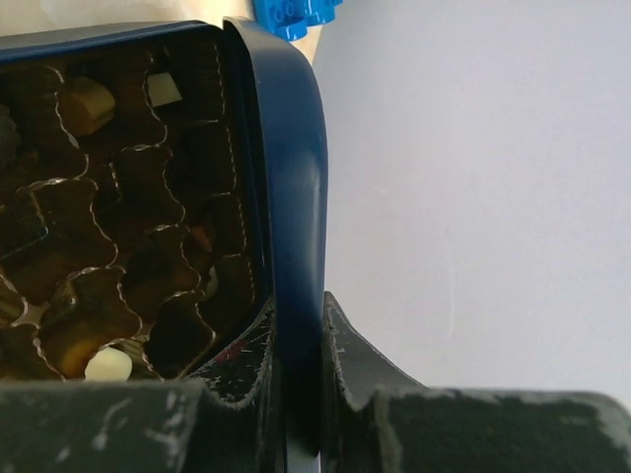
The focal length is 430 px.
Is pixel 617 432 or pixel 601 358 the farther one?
pixel 601 358

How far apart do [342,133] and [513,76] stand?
6.37 inches

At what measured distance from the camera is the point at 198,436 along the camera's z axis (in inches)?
1.25

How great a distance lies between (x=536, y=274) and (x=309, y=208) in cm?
30.5

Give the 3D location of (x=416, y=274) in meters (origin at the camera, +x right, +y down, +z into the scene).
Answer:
(0.090, 0.034, 0.382)

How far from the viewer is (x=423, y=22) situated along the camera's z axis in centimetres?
41.3

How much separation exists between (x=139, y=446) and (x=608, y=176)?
0.389 m

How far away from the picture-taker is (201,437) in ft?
0.106

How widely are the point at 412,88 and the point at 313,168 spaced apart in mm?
349

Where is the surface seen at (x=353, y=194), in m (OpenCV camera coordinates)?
(0.037, -0.041, 0.418)

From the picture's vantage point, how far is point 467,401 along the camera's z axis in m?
0.033

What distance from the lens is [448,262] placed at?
372 millimetres

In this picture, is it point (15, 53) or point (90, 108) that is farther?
point (90, 108)

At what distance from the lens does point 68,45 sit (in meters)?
0.170

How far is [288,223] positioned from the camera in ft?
0.308

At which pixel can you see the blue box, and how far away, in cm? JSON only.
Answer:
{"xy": [292, 177], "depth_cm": 9.3}

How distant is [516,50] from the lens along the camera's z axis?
372 millimetres

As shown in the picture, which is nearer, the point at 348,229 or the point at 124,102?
the point at 124,102
